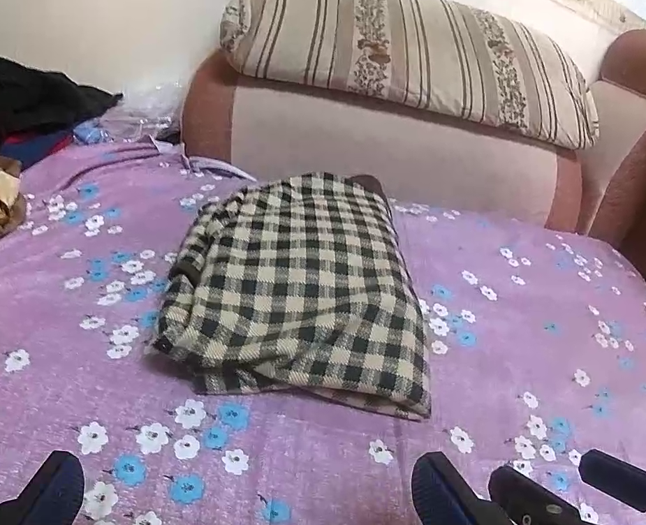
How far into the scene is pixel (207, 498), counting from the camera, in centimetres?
About 23.2 cm
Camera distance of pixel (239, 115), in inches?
About 28.2 in
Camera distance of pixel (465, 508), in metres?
About 0.083 m
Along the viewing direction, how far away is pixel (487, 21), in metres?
About 0.788 m
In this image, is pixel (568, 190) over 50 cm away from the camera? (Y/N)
Y
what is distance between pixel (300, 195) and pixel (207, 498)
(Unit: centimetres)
About 37.2 cm
